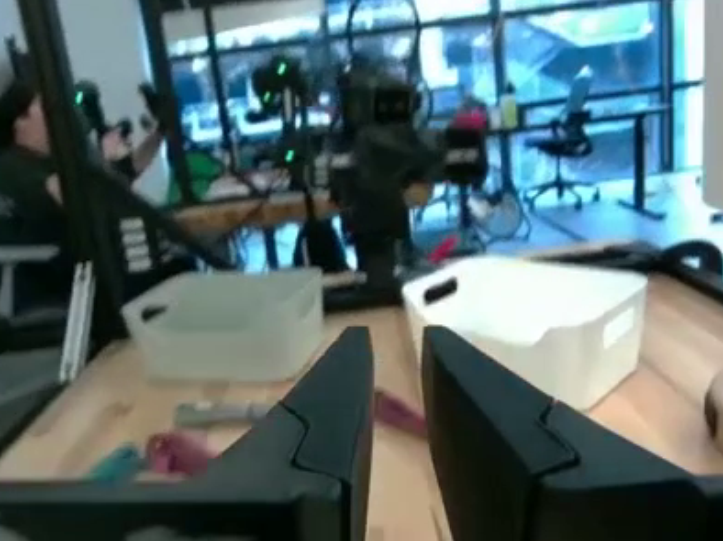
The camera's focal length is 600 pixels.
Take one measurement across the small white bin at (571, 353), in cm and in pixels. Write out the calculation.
Actual span ≈ 20.4 cm
Edge pixels: (408, 316), (639, 344)
Span in pixels = sqrt((639 - 408)^2 + (344 - 316)^2) = 233 px
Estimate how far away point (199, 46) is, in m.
3.713
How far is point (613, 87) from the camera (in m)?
4.441
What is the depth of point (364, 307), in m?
0.775
